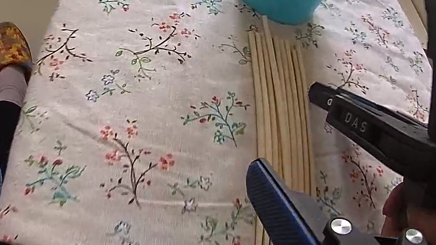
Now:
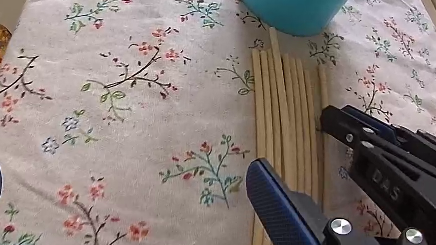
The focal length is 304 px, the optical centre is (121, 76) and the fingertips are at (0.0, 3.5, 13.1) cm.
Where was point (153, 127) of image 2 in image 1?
[174, 84]
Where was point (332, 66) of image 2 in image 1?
[314, 48]
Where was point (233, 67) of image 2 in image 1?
[234, 43]
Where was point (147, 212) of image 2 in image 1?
[172, 147]
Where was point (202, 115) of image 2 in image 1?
[211, 77]
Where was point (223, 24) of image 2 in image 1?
[224, 13]
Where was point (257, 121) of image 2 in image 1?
[254, 85]
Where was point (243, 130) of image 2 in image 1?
[244, 89]
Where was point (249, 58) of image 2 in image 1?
[246, 38]
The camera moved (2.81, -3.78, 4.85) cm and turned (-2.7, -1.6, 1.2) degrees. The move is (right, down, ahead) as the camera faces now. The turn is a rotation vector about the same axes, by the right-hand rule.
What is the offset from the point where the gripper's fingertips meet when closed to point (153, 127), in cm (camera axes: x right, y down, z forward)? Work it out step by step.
In image 1: (174, 84)
Lens distortion: small
Without the rotation = (174, 84) rotated by (2.7, 1.6, -1.2) degrees = (183, 68)
Disparity in y = 68 − 127 = -59 px
Pixels from centre = 68 − 76 = -8 px
Depth = (focal length × move down − pixels from centre × move ahead) ÷ disparity = (304 × (-3.78) − (-8) × 4.85) ÷ (-59) = (-1149.12 − (-38.8)) ÷ (-59) = -1110.32 ÷ (-59) = 18.8 cm
Right of the camera = (x − centre x) × depth ÷ focal length = (153 − 121) × 18.8 ÷ 304 = 2.0 cm
Down from the camera = (y − centre y) × depth ÷ focal length = (127 − 76) × 18.8 ÷ 304 = 3.2 cm
Offset = (right, down, depth) − fingertips = (2.0, 3.2, 18.8) − (0.0, 3.5, 13.1) = (2.0, -0.3, 5.7) cm
Would the fingertips close on that exact spot? no
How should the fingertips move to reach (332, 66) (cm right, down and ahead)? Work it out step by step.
In image 1: (314, 48)
Lens distortion: too large to triangulate
Estimated depth ≈ 21.4 cm
Right of the camera ≈ 17.9 cm
Down from the camera ≈ -0.8 cm
Offset = (right, down, depth) − fingertips = (17.9, -0.8, 21.4) − (0.0, 3.5, 13.1) = (17.9, -4.3, 8.3) cm
Would the fingertips close on that exact spot? no
